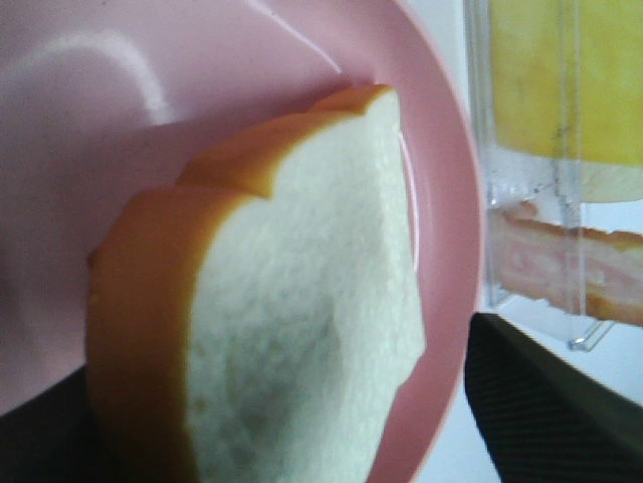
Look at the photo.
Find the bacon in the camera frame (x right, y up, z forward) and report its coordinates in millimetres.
(121, -23, 227)

